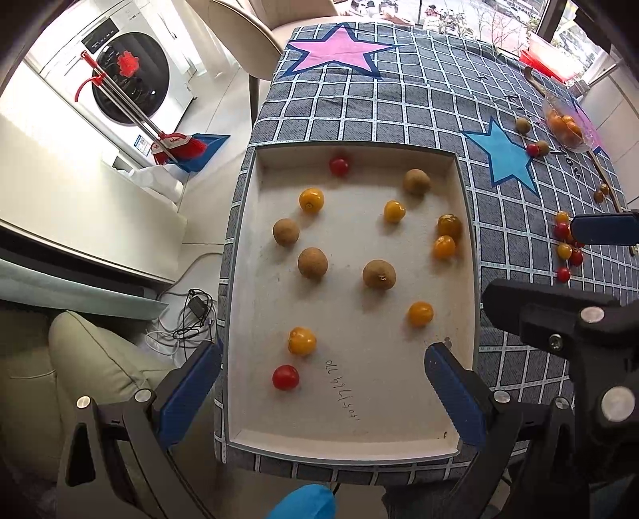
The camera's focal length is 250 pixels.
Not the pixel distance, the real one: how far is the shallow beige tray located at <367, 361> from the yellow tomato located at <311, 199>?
0.155 meters
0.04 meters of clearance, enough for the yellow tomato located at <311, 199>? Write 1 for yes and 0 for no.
1
